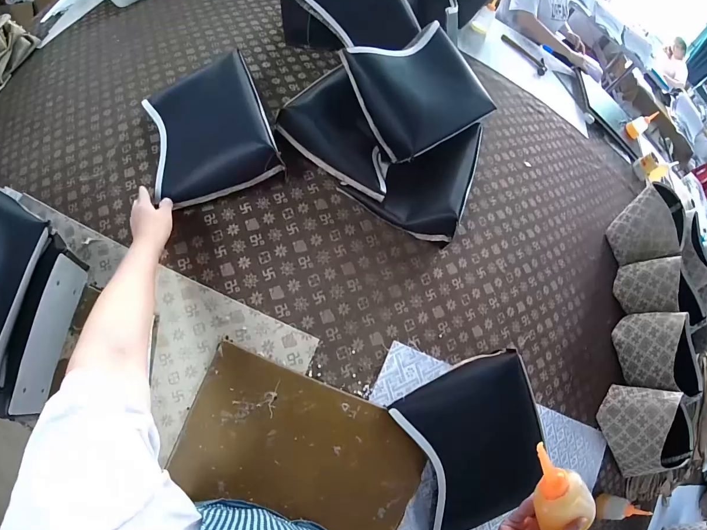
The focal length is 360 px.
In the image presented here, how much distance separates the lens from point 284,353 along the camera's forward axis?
561 mm

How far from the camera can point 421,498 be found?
0.531 meters

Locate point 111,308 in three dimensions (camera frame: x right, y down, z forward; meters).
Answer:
(-0.248, 0.044, 0.307)

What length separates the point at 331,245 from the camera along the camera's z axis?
64.4 cm

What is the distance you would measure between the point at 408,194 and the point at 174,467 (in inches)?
24.61

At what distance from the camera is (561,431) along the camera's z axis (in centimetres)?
64.3

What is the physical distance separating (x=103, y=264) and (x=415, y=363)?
1.931ft

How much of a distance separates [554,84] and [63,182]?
5.000 ft

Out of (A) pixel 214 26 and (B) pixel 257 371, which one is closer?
(B) pixel 257 371

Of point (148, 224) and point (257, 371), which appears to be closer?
point (148, 224)

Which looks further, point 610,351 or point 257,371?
point 610,351

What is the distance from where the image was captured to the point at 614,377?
2.384ft

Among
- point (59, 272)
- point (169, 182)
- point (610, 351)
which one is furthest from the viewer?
point (610, 351)

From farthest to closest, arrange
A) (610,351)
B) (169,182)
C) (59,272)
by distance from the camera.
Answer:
(610,351) > (169,182) > (59,272)

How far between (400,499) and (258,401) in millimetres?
301

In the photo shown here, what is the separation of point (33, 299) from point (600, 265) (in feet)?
4.124

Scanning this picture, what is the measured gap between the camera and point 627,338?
695 mm

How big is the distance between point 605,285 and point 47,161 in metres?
1.430

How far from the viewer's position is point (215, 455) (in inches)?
18.31

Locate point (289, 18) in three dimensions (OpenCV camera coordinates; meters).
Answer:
(-0.142, -0.661, 0.780)

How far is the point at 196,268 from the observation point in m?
0.570

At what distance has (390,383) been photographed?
1.936ft

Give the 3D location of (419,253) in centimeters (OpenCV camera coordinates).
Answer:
(12.7, -2.2, 68.3)
